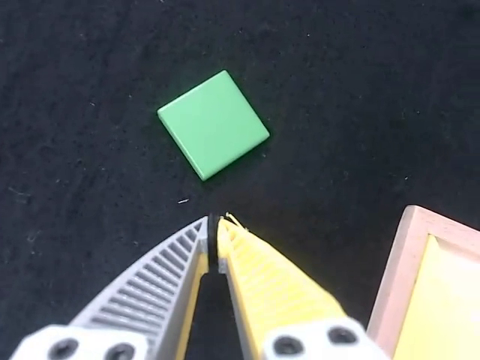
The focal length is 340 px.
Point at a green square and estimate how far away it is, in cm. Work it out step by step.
Position in the image: (214, 125)
Opposite edges: (190, 90), (237, 159)
Apparent size = sqrt((237 - 190)^2 + (159 - 90)^2) = 83 px
Real size ≈ 3.5 cm
Distance = focal length * real size / apparent size = 340 * 3.5 / 83 = 14.3 cm
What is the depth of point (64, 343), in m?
0.071
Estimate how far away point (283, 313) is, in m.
0.085
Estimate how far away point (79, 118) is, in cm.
14.5
